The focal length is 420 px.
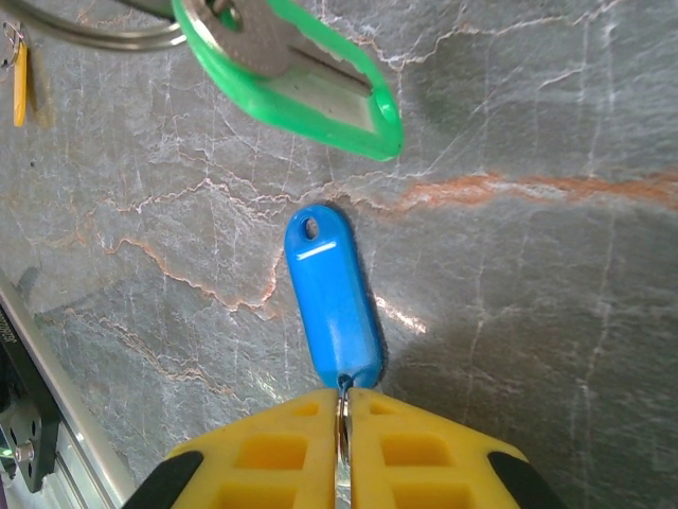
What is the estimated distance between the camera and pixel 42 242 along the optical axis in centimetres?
24.6

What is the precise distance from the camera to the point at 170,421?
165 mm

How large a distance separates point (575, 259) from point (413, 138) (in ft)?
0.132

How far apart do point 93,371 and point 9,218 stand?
0.154m

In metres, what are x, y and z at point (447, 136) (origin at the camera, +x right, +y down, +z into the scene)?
(0.021, -0.024, 0.085)

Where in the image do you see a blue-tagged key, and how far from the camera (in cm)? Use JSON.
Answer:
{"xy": [331, 302], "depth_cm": 10.2}

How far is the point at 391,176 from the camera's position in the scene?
9.4 cm

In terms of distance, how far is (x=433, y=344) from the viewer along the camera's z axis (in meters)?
0.090

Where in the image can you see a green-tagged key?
[318,101]

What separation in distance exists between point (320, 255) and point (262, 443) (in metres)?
0.046

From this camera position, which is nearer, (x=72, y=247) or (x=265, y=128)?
(x=265, y=128)

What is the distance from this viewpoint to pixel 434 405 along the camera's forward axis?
91 millimetres

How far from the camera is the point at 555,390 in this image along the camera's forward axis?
75 mm

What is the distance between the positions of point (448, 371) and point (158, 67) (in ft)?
0.475

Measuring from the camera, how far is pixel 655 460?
0.219 ft

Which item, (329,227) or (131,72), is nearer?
(329,227)

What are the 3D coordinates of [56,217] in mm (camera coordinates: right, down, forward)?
(-159, -18, 228)

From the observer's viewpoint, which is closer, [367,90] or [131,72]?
[367,90]

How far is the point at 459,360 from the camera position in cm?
8.7
